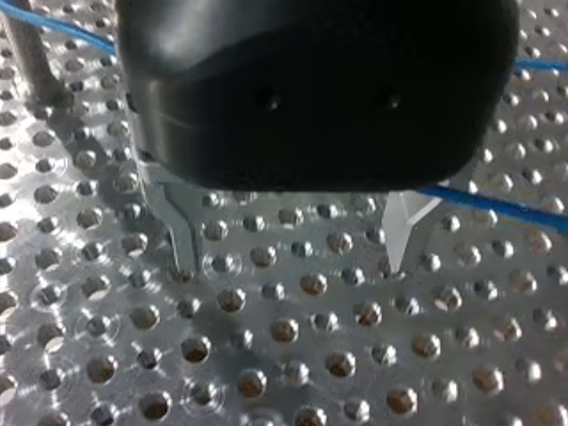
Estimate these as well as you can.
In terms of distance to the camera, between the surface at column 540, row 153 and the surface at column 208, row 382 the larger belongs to the surface at column 540, row 153.
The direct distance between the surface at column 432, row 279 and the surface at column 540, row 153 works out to 0.082 meters.
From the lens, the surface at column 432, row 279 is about 0.187 meters away.
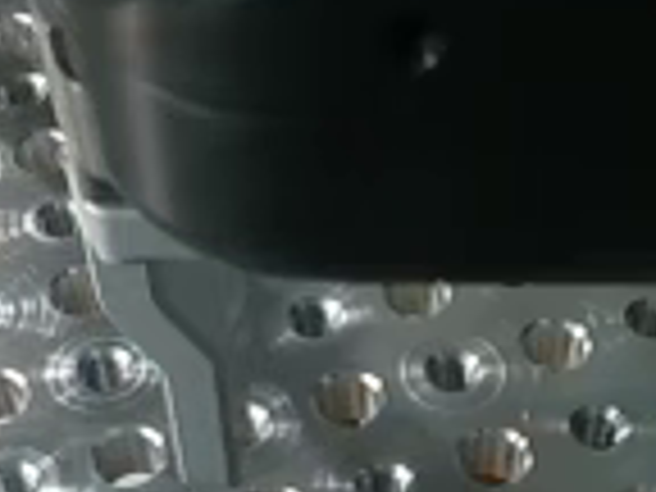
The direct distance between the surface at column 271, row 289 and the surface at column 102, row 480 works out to 0.036 meters.
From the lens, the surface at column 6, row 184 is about 0.202 meters away.
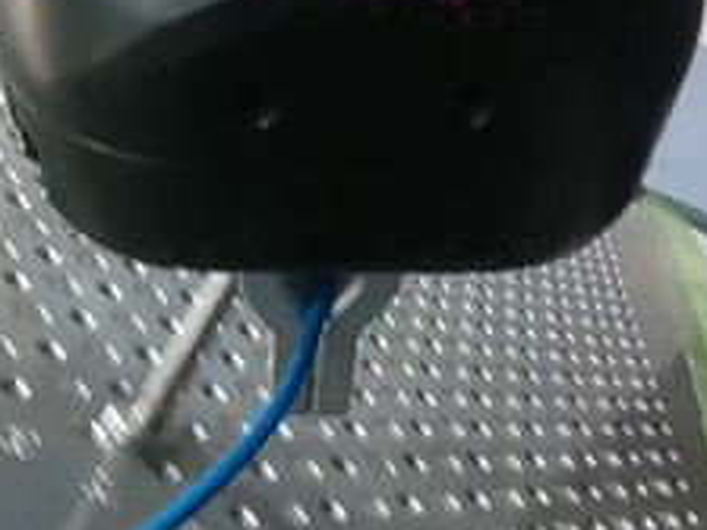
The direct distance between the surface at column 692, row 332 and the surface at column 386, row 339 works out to 0.254 meters.
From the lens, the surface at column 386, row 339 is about 0.330 meters away.
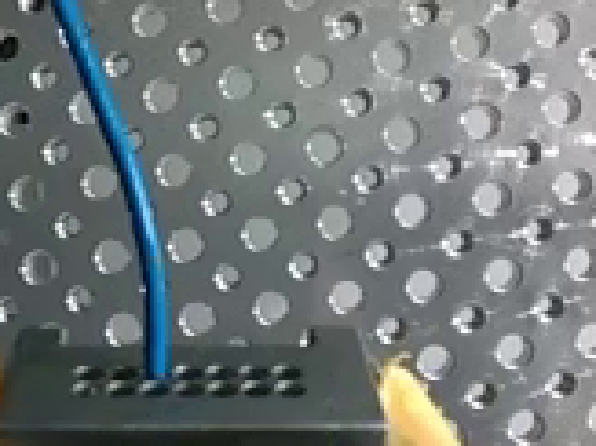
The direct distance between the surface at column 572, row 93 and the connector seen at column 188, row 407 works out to 0.201 meters.
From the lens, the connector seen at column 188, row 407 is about 0.116 meters away.
